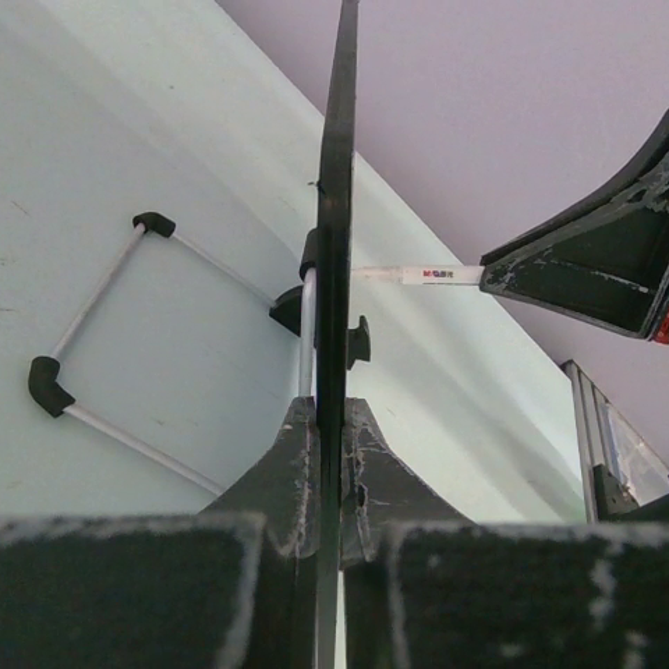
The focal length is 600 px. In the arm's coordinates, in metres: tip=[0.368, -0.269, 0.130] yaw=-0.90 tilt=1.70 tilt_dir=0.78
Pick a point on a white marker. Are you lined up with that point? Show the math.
White marker: at (467, 272)
Going straight down, the gripper lands at: (101, 603)
Error right in the picture ≈ 0.092 m
Error up in the picture ≈ 0.156 m
Picture right, in the arm's axes = (cos(yaw), sin(yaw)) = (cos(-0.90), sin(-0.90)) = (0.622, -0.783)
Picture up, in the arm's axes = (-sin(yaw), cos(yaw)) = (0.783, 0.622)
Move = error right × picture right + error up × picture up = 0.092 × (0.622, -0.783) + 0.156 × (0.783, 0.622) = (0.179, 0.025) m
Goal = tip + move = (0.368, -0.269) + (0.179, 0.025) = (0.547, -0.244) m
Length of the move = √(0.179² + 0.025²) = 0.181 m
Lined up (within 0.02 m)? 0.181 ≥ 0.02, so no
